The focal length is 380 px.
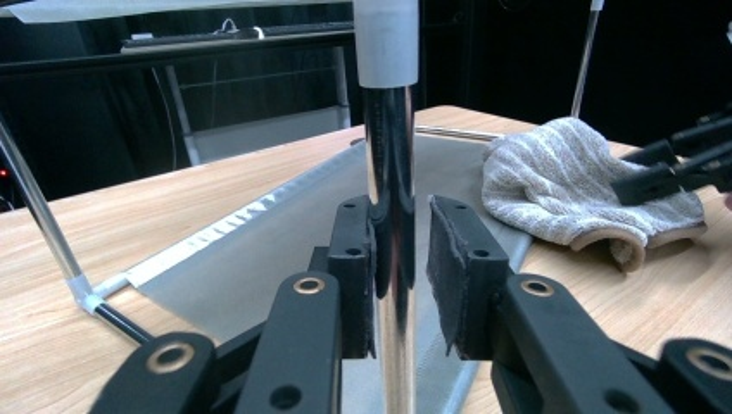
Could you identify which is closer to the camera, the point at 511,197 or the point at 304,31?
the point at 511,197

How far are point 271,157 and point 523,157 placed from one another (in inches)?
13.42

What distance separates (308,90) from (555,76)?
1.13 meters

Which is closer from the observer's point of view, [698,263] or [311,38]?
[698,263]

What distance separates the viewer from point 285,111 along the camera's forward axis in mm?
1877

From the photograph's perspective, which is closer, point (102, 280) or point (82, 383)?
point (82, 383)

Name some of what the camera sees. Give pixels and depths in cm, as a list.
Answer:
- chrome corner post [389,156]: 8.3 cm
- crumpled grey-beige striped cloth [560,173]: 32.6 cm

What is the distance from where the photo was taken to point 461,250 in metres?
0.08

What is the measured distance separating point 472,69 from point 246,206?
127.0cm

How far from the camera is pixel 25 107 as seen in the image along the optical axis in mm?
1239

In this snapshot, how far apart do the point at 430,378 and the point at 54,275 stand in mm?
314

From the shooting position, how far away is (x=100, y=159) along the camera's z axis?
1.34 meters

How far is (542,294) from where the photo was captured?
68 mm

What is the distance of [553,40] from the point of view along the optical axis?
1212 mm

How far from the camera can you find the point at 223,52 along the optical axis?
1189 millimetres

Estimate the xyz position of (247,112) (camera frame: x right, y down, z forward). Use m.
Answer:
(-0.568, -0.454, 1.799)

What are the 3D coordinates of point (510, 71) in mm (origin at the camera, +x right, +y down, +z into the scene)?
(539, -506, 1389)

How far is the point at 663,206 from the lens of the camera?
0.29 m
